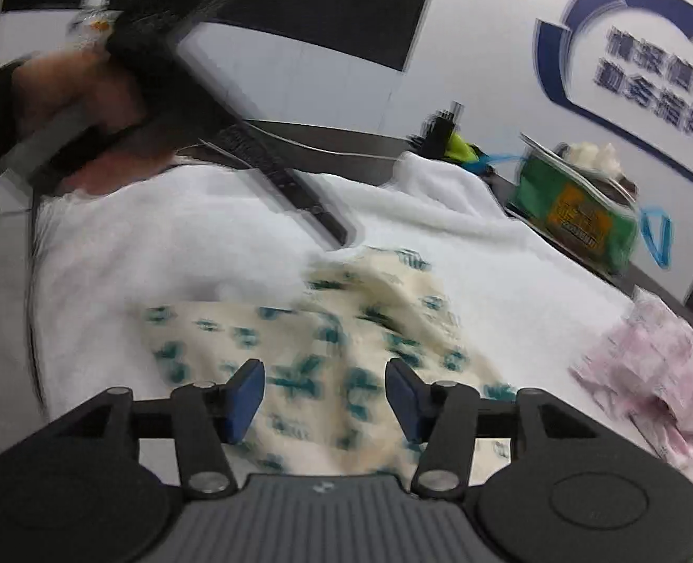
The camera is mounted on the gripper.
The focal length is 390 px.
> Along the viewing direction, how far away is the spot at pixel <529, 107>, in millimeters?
2353 millimetres
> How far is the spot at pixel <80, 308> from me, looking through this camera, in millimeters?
191 millimetres
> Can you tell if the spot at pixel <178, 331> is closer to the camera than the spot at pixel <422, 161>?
yes
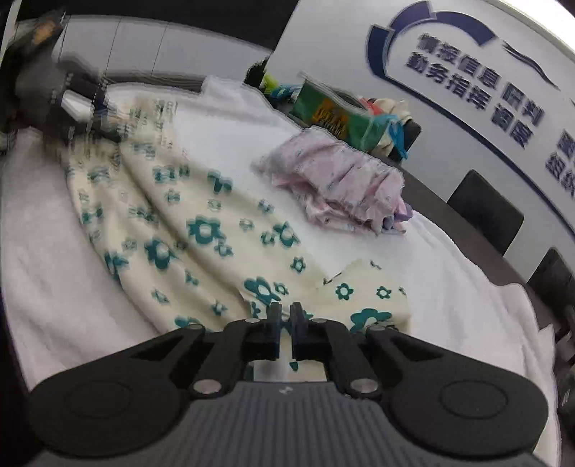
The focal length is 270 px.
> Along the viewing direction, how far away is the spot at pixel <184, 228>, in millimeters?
202 millimetres
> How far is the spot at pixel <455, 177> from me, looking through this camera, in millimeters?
2118 millimetres
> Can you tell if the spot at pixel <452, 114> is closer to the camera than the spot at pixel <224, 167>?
no
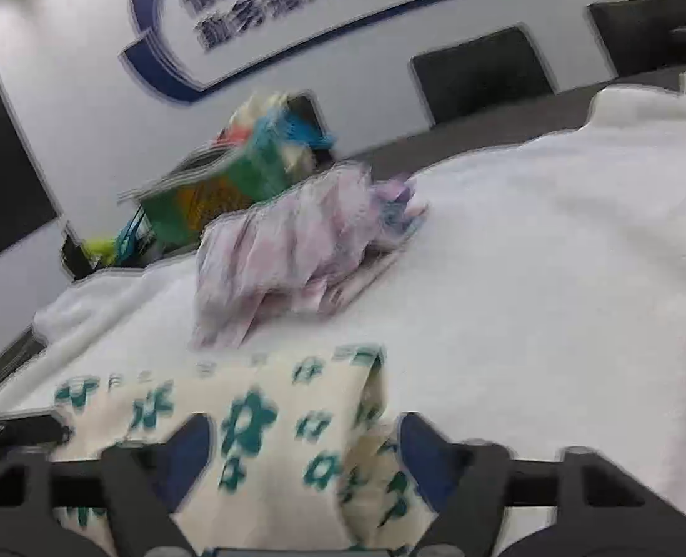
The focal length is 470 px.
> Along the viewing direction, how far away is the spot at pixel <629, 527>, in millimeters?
54 millimetres
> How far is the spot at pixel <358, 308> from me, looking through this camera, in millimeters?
369 millimetres
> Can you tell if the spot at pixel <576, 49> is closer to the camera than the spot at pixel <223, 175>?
no
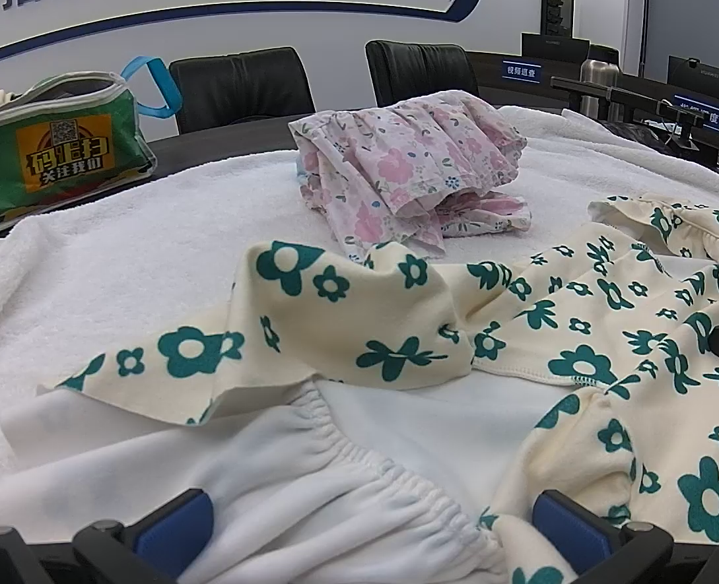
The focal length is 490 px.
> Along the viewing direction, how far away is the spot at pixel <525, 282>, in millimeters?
246 millimetres
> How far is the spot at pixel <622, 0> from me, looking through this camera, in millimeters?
3347 millimetres
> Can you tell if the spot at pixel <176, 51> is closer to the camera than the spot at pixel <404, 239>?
no
